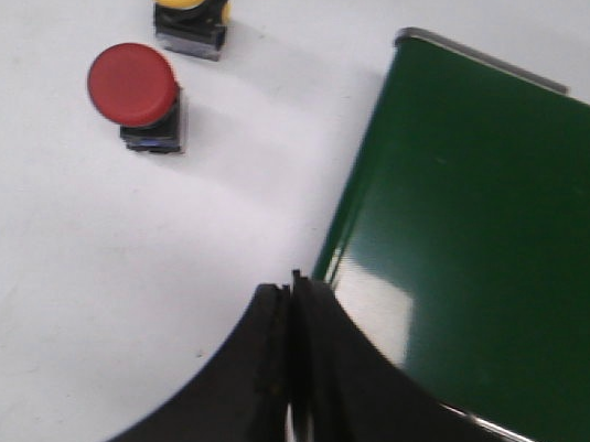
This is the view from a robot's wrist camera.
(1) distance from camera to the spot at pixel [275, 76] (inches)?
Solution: 12.5 in.
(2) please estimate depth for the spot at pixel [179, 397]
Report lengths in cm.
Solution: 7.5 cm.
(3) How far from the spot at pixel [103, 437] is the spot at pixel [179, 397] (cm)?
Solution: 25.0 cm.
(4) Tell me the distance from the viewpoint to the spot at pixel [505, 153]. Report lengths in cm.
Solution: 24.9 cm.
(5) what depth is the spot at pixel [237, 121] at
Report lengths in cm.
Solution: 31.2 cm.
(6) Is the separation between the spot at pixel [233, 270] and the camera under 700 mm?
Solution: Yes.
